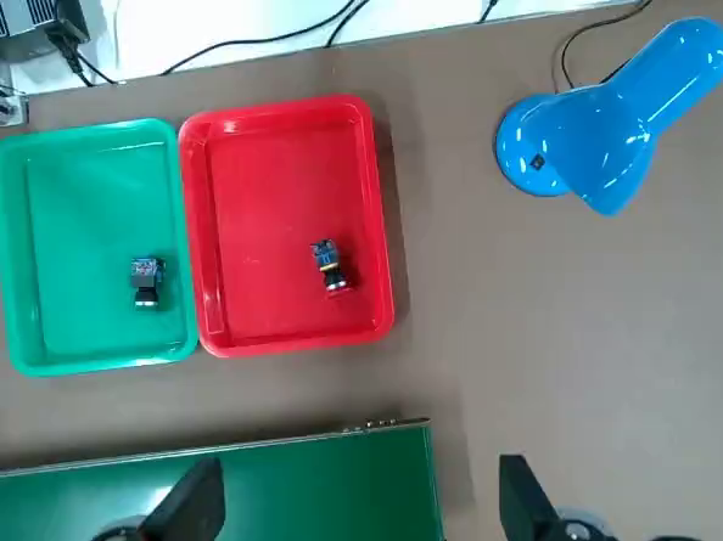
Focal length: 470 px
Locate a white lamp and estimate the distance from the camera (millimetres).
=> I can't spot any white lamp.
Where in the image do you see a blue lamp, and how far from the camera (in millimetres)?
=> (x=615, y=116), 338 millimetres
